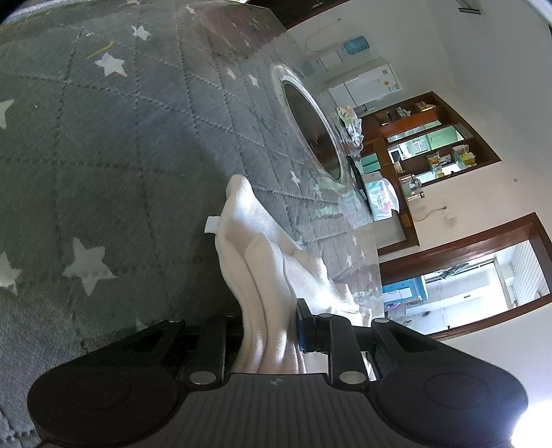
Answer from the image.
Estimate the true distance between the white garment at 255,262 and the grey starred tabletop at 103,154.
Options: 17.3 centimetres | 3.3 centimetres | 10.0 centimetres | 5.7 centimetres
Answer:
10.0 centimetres
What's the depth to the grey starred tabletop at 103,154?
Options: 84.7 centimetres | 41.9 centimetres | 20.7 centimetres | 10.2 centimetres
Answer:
10.2 centimetres
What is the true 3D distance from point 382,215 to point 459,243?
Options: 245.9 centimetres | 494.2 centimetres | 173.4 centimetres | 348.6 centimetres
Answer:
173.4 centimetres
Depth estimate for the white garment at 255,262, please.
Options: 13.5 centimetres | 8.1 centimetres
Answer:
13.5 centimetres
